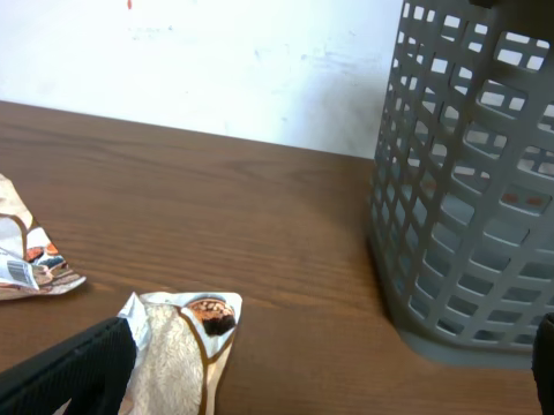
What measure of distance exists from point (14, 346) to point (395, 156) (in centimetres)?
31.8

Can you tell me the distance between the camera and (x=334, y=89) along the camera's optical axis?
23.18 inches

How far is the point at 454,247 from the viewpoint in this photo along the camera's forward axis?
0.240 m

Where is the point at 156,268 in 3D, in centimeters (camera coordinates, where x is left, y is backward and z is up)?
(10.8, -34.8, -5.5)

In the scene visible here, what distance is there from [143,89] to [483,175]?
53.2 cm

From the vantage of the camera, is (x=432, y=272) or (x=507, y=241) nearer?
(x=507, y=241)

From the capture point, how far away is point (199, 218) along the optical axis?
0.422m

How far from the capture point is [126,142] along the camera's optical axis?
549 mm

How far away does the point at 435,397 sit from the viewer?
0.273 m

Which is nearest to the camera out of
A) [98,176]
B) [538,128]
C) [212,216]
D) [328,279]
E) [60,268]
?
[538,128]

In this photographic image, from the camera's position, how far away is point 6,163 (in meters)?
0.456

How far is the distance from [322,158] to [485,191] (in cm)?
41.6

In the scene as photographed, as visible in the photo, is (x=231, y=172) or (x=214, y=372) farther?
(x=231, y=172)

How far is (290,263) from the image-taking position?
0.379 metres

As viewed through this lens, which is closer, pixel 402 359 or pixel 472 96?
pixel 472 96

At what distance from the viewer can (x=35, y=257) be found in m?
0.329

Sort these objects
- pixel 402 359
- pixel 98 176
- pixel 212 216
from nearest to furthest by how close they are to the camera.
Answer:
1. pixel 402 359
2. pixel 212 216
3. pixel 98 176

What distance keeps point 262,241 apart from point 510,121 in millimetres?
274

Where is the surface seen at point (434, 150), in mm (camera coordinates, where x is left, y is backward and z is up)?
(-114, -261, 41)

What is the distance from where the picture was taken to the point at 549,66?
0.504 feet

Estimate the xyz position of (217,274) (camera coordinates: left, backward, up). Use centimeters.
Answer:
(5.4, -35.1, -6.2)

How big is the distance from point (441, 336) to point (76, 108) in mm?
609

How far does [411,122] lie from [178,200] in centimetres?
27.6
